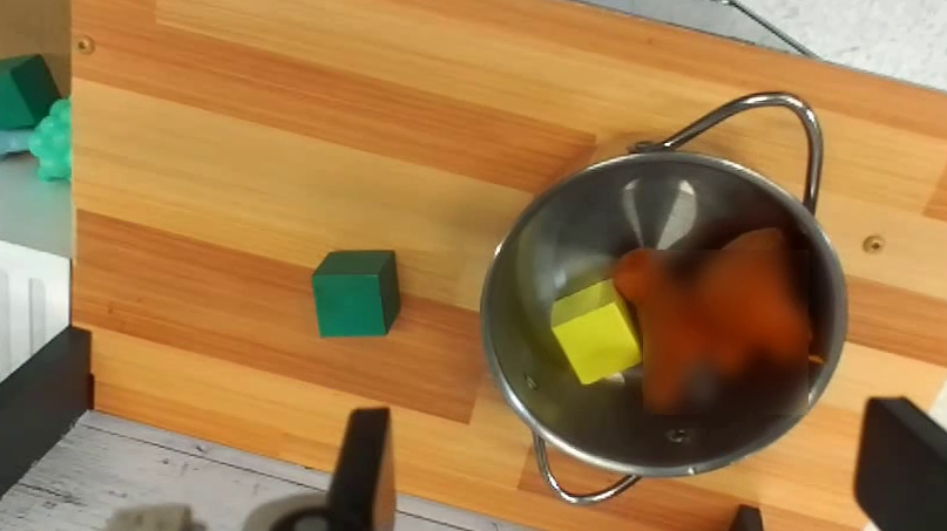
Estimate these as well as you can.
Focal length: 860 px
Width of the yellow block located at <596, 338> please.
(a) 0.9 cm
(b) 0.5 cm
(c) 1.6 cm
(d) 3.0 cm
(d) 3.0 cm

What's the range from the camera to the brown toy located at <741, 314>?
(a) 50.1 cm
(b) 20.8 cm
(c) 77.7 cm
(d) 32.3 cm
(d) 32.3 cm

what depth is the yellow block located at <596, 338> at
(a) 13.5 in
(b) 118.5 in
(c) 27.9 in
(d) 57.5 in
(a) 13.5 in

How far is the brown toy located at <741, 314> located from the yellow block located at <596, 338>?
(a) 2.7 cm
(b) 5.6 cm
(b) 5.6 cm

